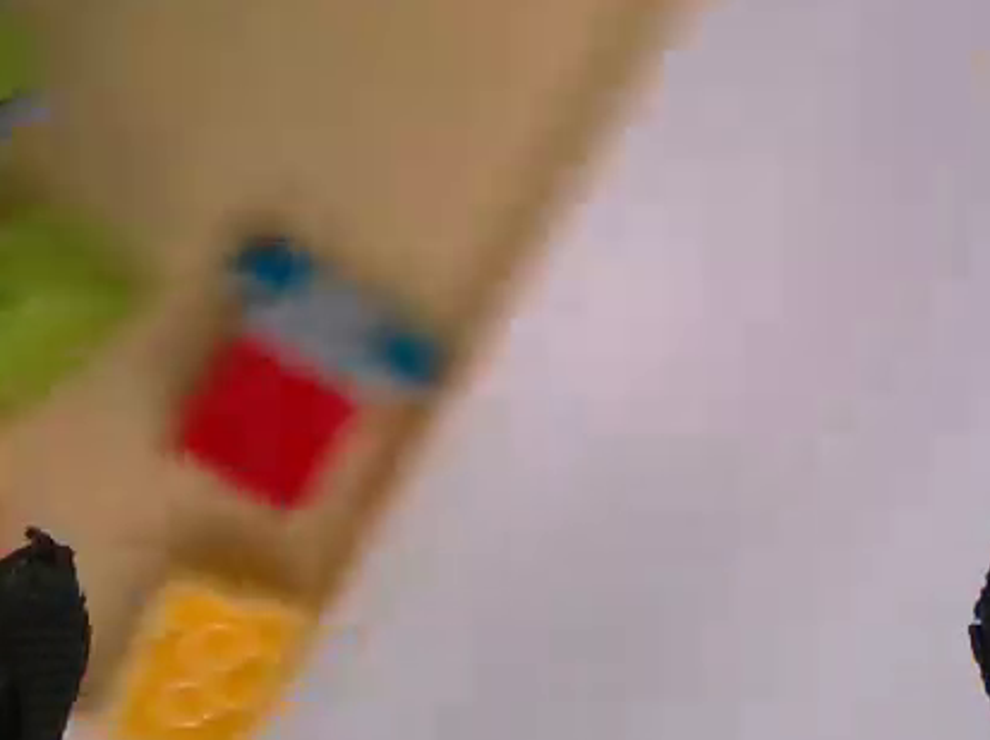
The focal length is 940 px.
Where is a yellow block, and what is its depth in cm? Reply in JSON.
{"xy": [207, 671], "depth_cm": 23.3}
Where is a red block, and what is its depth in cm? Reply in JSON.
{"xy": [264, 417], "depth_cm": 21.0}
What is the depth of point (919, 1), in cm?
22.2
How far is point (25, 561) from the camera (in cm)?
8.6
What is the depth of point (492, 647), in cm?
25.4
